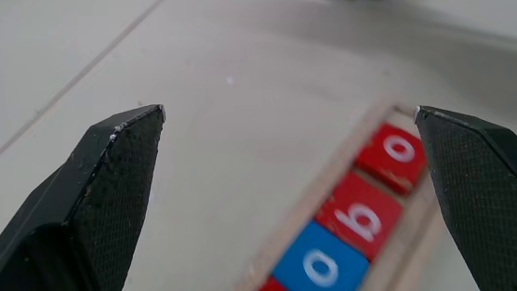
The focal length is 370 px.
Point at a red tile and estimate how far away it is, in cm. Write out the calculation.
Location: (359, 213)
Endpoints: (332, 193), (388, 234)
Span in pixels = √((388 − 332)² + (234 − 193)²) = 69 px
True span ≈ 3.0 cm
Distance from the camera = focal length × true span / span in pixels = 370 × 3.0 / 69 = 16.1 cm
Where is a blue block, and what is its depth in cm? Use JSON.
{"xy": [322, 269], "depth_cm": 15.2}
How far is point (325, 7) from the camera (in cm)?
28.8
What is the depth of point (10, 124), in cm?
22.3
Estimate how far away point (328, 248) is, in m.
0.16
